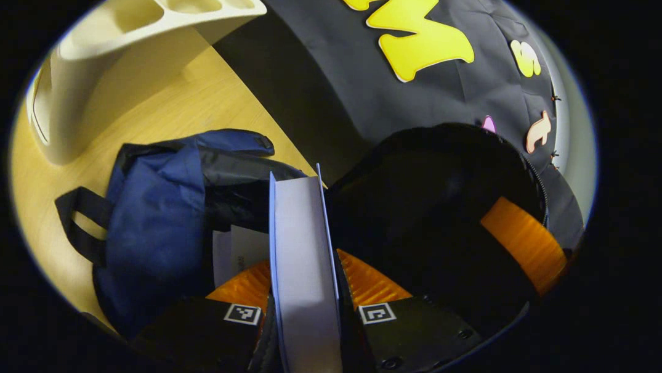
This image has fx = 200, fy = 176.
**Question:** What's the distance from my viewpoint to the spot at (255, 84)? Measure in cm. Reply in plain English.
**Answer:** The image puts the spot at (255, 84) at a depth of 33.0 cm.

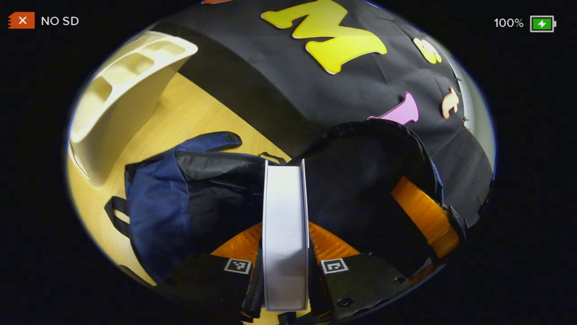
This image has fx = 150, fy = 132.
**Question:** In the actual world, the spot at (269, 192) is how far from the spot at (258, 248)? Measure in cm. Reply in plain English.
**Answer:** Between the spot at (269, 192) and the spot at (258, 248), the distance is 5.6 cm.

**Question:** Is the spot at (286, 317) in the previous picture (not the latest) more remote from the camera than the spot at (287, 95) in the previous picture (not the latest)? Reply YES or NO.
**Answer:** NO.

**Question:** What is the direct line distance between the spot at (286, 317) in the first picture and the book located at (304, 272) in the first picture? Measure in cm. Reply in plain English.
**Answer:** Measured in 3D, the distance from the spot at (286, 317) in the first picture to the book located at (304, 272) in the first picture is 3.8 cm.

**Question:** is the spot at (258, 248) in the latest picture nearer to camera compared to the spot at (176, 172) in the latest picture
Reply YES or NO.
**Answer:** YES.

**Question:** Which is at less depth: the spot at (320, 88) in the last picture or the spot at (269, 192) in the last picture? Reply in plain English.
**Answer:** When the spot at (320, 88) in the last picture and the spot at (269, 192) in the last picture are compared by distance to the camera, the closer is the spot at (269, 192) in the last picture.

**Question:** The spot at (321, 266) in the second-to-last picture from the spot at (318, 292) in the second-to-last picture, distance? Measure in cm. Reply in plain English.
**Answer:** The distance of the spot at (321, 266) in the second-to-last picture from the spot at (318, 292) in the second-to-last picture is about 2.0 cm.

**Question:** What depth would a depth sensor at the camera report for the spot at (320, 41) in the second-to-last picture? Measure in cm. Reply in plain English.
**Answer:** The range from the camera to the spot at (320, 41) in the second-to-last picture is 27.5 cm.

